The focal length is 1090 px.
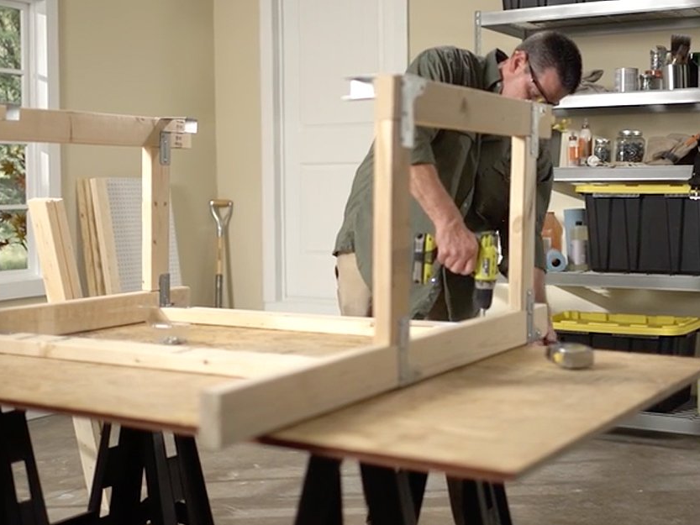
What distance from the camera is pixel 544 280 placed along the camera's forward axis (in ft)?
10.8

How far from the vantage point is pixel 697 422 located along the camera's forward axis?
14.6ft

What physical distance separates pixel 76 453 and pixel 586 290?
246cm

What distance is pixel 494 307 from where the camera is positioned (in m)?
5.04

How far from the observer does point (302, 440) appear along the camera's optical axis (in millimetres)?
1587

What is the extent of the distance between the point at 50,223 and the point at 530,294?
1827mm

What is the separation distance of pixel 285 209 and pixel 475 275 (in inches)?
149

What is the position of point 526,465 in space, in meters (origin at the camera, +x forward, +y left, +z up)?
(1.44, -0.23, -0.27)

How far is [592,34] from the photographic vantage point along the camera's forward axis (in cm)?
510

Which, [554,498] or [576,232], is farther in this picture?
[576,232]

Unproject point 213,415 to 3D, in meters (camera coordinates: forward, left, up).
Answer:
(1.53, 0.19, -0.21)

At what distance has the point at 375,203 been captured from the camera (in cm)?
188

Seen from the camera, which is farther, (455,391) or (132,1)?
(132,1)

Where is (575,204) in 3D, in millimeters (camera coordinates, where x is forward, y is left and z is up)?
(5194, -1073, 276)

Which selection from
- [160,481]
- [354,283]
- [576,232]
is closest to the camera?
[160,481]

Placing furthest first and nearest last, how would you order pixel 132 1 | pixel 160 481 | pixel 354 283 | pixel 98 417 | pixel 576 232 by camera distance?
pixel 132 1, pixel 576 232, pixel 354 283, pixel 160 481, pixel 98 417

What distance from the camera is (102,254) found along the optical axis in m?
5.30

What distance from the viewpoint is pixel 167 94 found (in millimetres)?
6035

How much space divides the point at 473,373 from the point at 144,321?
104cm

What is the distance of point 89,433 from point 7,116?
5.18 ft

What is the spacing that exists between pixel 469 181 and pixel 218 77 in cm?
344

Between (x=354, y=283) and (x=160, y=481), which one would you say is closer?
(x=160, y=481)

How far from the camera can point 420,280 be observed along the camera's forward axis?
7.53 ft
